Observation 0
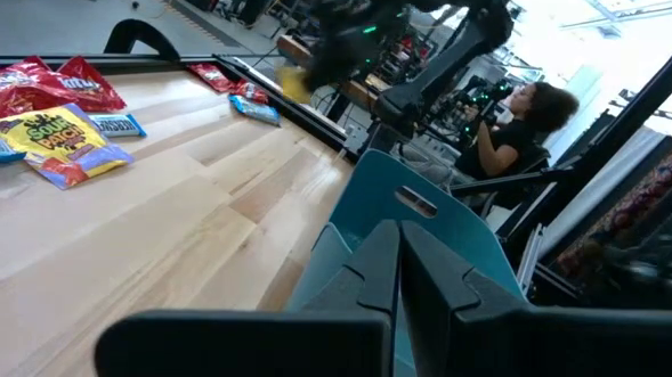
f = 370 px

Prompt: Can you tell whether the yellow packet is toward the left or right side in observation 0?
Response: left

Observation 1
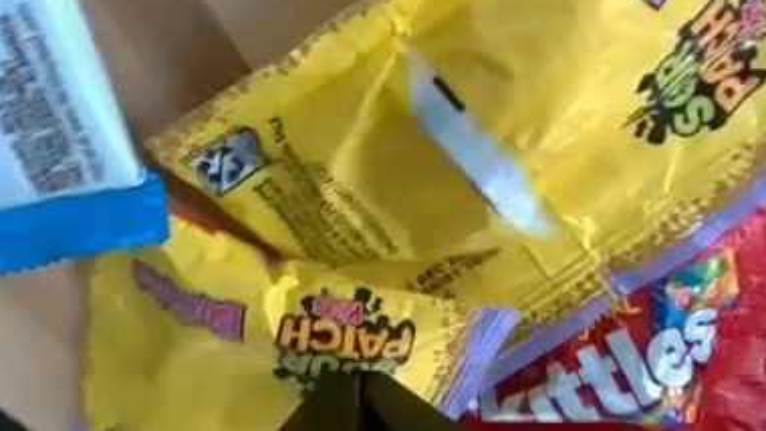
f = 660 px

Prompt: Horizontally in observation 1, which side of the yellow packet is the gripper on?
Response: left

